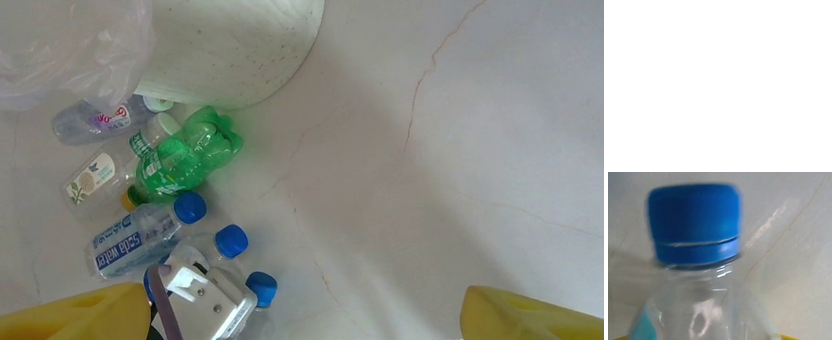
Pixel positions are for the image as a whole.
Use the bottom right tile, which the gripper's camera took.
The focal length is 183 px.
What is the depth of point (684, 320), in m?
0.093
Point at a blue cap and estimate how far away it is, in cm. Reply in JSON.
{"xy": [694, 222], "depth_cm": 7.5}
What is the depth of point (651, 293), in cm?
9.9
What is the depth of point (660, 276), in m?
0.095
